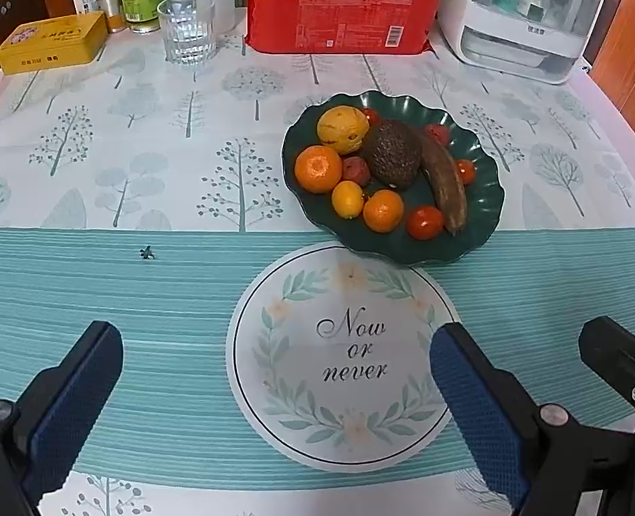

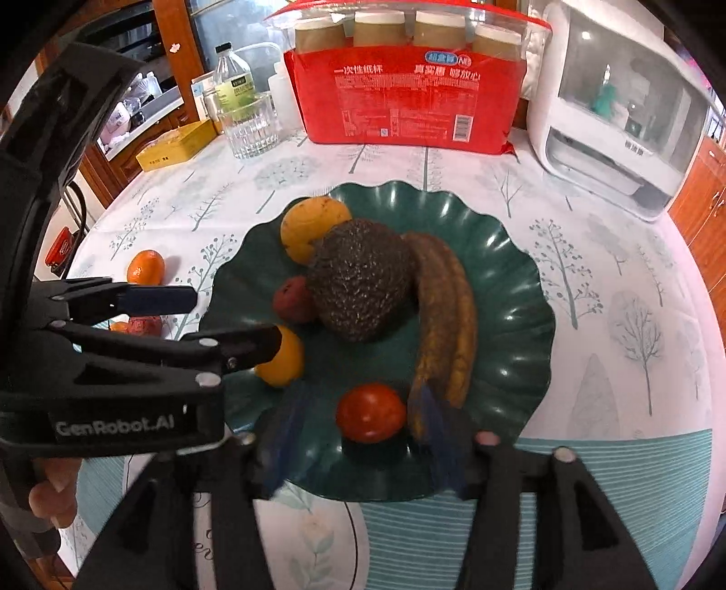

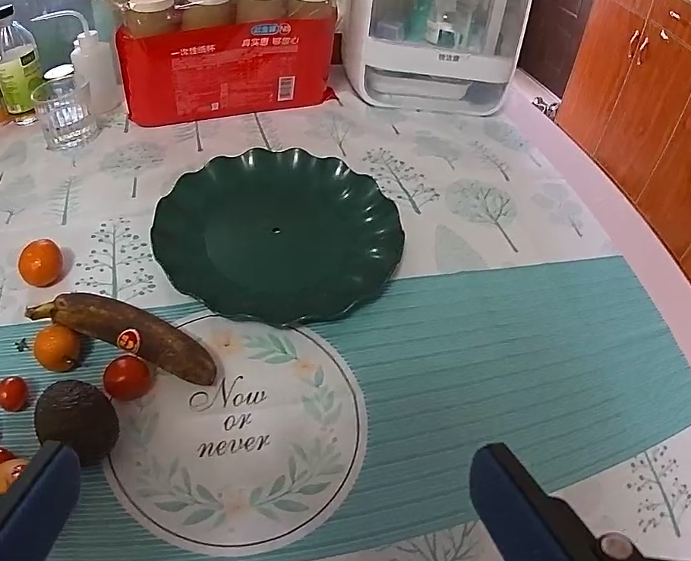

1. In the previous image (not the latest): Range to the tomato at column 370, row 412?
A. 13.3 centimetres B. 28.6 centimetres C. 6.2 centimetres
A. 13.3 centimetres
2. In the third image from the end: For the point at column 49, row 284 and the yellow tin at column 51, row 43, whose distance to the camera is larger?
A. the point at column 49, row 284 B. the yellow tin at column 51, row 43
B. the yellow tin at column 51, row 43
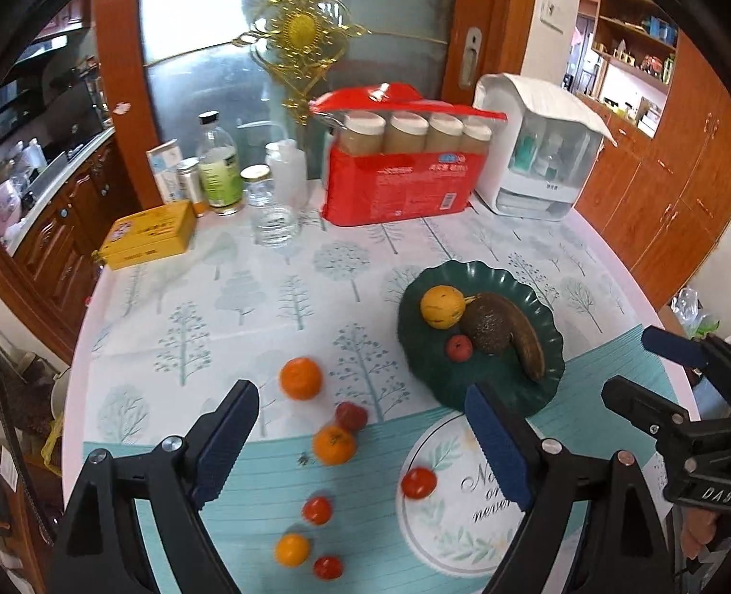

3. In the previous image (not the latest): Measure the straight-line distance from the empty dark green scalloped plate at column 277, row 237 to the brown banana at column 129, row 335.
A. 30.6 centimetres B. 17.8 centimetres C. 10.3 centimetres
B. 17.8 centimetres
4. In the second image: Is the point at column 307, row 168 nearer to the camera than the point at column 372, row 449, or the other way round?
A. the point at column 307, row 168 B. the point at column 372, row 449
B. the point at column 372, row 449
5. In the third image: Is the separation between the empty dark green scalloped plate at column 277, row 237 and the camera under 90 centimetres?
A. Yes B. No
A. Yes
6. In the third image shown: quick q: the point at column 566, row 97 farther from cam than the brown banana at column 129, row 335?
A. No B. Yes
B. Yes
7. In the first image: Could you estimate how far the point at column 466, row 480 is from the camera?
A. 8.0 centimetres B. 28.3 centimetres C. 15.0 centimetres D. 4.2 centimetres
B. 28.3 centimetres
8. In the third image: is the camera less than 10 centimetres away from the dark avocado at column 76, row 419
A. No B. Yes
A. No
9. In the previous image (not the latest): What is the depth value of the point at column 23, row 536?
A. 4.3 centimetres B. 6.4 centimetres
B. 6.4 centimetres
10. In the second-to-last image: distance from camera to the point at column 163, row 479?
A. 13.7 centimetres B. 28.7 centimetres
B. 28.7 centimetres
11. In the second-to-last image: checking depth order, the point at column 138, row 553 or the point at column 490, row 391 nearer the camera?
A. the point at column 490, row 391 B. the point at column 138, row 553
B. the point at column 138, row 553
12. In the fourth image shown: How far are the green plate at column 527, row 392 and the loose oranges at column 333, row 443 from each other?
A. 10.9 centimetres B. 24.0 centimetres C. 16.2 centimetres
B. 24.0 centimetres
